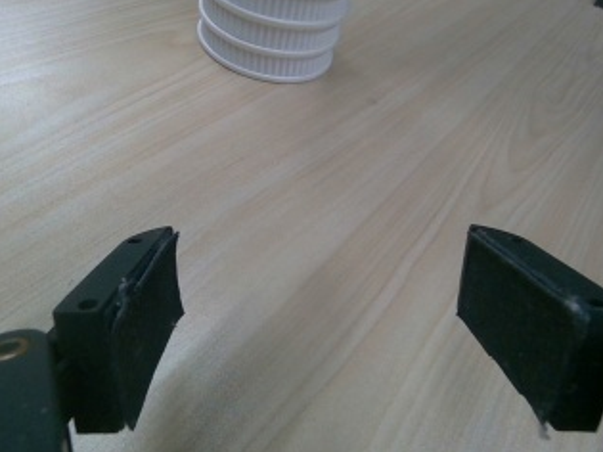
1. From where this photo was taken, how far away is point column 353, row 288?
It's about 15.4 cm away.
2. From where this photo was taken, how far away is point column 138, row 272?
It's about 7.6 cm away.
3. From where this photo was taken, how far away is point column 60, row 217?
It's about 14.2 cm away.
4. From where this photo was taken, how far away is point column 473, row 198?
It's about 20.1 cm away.
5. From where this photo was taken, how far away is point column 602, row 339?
It's about 6.7 cm away.
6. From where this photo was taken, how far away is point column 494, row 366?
It's about 14.8 cm away.
